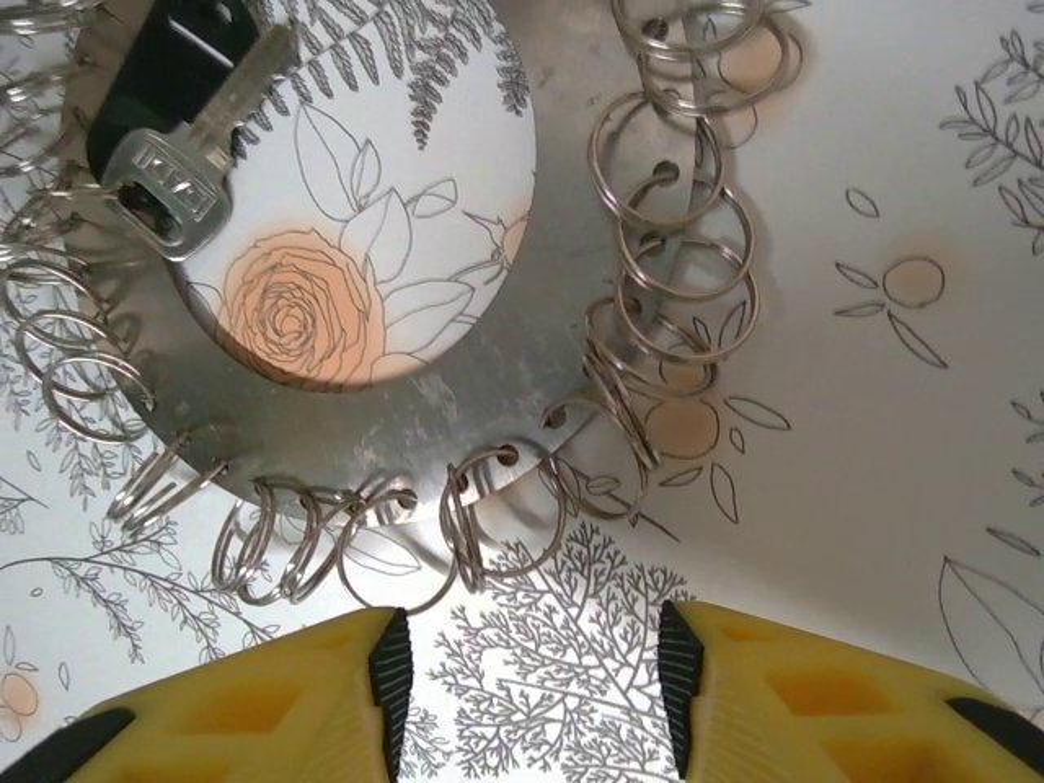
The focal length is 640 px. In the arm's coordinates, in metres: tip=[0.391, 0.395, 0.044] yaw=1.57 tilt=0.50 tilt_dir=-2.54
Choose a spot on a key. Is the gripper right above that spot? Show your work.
Key: pixel (165, 178)
Spot straight below the gripper: (574, 578)
Error right in the image ~ -0.086 m
Error up in the image ~ 0.081 m
Image right, in the arm's axes = (cos(yaw), sin(yaw)) = (cos(1.57), sin(1.57)) = (0.001, 1.000)
Image up, in the arm's axes = (-sin(yaw), cos(yaw)) = (-1.000, 0.001)
Move = error right * image right + error up * image up = -0.086 * (0.001, 1.000) + 0.081 * (-1.000, 0.001) = (-0.081, -0.086) m
New position = tip + move = (0.391, 0.395) + (-0.081, -0.086) = (0.310, 0.309) m
Length of the move = sqrt((-0.081)**2 + (-0.086)**2) = 0.118 m
Lined up (within 0.02 m)? 0.118 >= 0.02, so no
